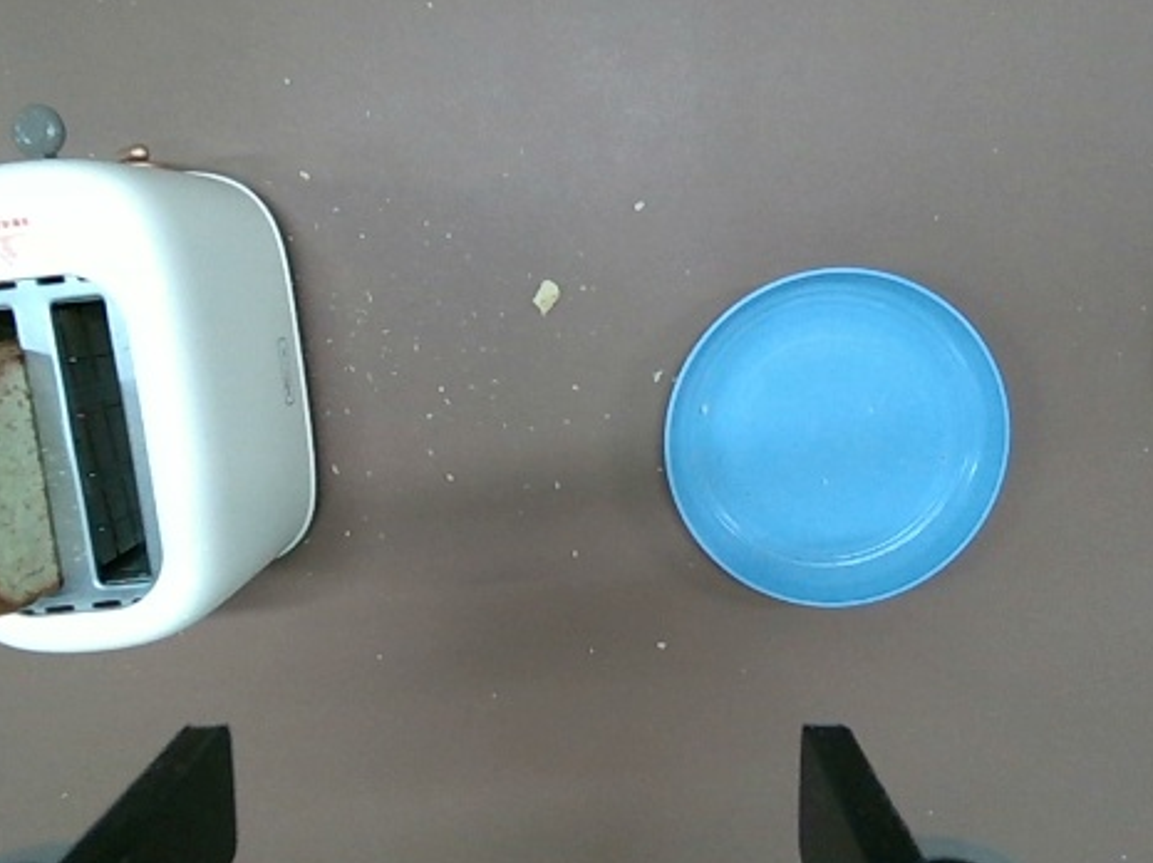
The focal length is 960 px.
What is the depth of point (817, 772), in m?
0.138
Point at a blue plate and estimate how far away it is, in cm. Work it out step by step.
Position in the image: (839, 402)
Edge pixels: (715, 559), (959, 315)
Size in the image = sqrt((959 - 715)^2 + (559 - 315)^2) = 345 px
Real size ≈ 19.8 cm
Distance from the camera = focal length * real size / size in the image = 960 * 19.8 / 345 = 55.1 cm
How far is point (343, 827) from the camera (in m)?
0.615
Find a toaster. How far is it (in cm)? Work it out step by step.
Position in the image: (135, 274)
Edge pixels: (69, 158), (149, 640)
Size in the image = sqrt((149 - 69)^2 + (640 - 158)^2) = 489 px
Real size ≈ 21.5 cm
Distance from the camera = focal length * real size / size in the image = 960 * 21.5 / 489 = 42.2 cm
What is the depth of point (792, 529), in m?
0.575
